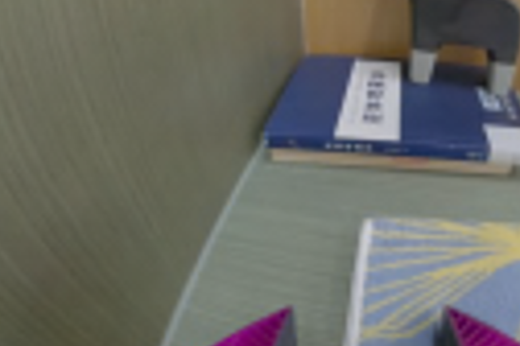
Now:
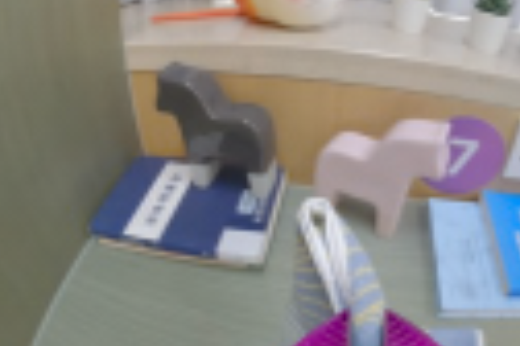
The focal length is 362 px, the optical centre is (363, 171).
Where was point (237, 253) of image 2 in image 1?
[513, 151]
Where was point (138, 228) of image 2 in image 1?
[355, 129]
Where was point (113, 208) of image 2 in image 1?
[301, 108]
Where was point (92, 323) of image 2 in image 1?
[296, 277]
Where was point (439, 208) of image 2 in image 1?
out of view
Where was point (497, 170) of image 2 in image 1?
out of view
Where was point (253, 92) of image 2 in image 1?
out of view
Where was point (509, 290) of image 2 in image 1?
out of view
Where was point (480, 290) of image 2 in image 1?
out of view
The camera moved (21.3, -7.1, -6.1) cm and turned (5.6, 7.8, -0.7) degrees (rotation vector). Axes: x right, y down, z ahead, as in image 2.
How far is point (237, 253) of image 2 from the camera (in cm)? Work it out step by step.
In image 1: (513, 151)
Lens distortion: too large to triangulate
Depth ~ 35.0 cm
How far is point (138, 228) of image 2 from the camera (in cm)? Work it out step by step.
In image 1: (355, 129)
Lens distortion: too large to triangulate
Depth ~ 35.3 cm
